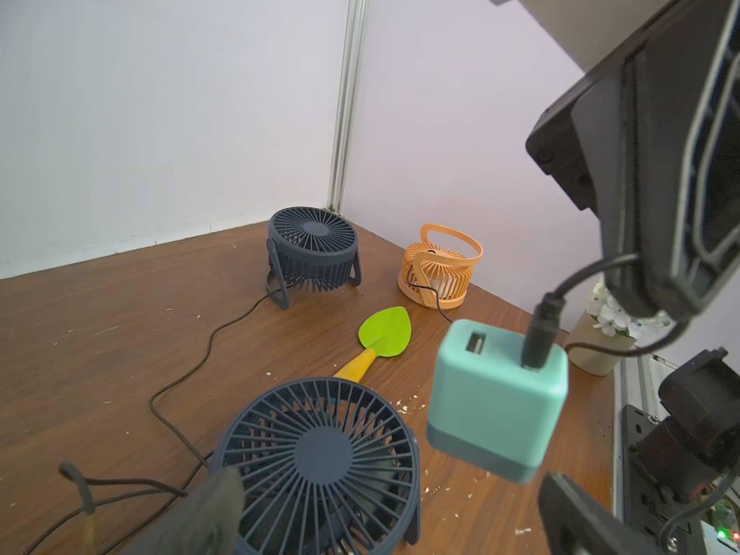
Q1. Range to the point at (x=695, y=528)?
[A] 128 mm
[B] 278 mm
A1. B

Q2. Which is nearest the camera out of the point at (x=356, y=52) and the green trowel at pixel (x=385, y=331)?
[A] the point at (x=356, y=52)
[B] the green trowel at pixel (x=385, y=331)
A2. B

Q3. From this vantage point, how far off is the dark blue desk fan at pixel (x=323, y=456)?
[A] 191 mm
[B] 101 mm
[C] 53 mm
A3. A

Q4. Can you tell how far the orange fan at pixel (x=441, y=271) is from the camera?
[A] 507 mm
[B] 918 mm
[C] 3012 mm
[D] 1663 mm
A4. A

Q5. What's the camera's distance to the point at (x=109, y=329)?
[A] 372 mm
[B] 647 mm
[C] 214 mm
A5. A

Q6. Check which of the point at (x=197, y=218) and the point at (x=152, y=464) is farther from the camera.
[A] the point at (x=197, y=218)
[B] the point at (x=152, y=464)
A6. A

Q7. How far apart, point to point, are the green trowel at pixel (x=385, y=331) and the dark blue desk fan at pixel (x=323, y=456)?
[A] 928 mm
[B] 259 mm
[C] 490 mm
[D] 1756 mm
A7. B

